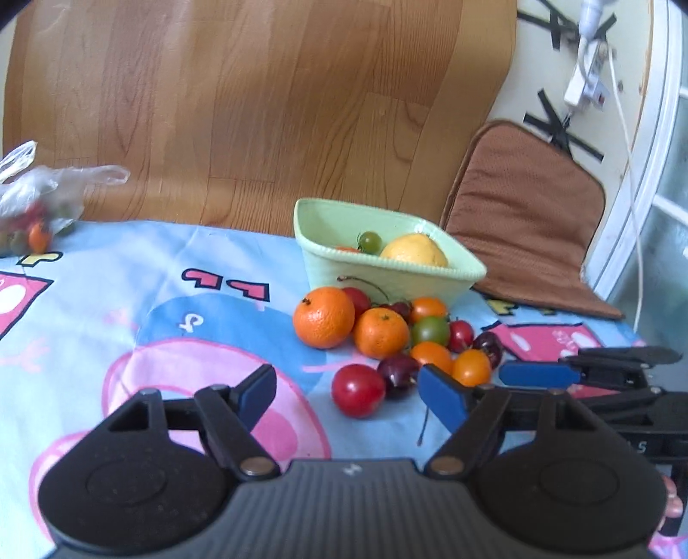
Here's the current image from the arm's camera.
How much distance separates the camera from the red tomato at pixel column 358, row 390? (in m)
0.161

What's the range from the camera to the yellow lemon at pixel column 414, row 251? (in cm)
26.1

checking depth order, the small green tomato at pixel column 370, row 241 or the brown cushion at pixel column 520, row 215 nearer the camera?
small green tomato

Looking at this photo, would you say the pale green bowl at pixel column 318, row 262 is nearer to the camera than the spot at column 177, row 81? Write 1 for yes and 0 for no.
1

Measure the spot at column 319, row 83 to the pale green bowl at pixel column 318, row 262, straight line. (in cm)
23.3

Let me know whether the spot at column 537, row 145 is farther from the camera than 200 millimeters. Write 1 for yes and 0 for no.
1

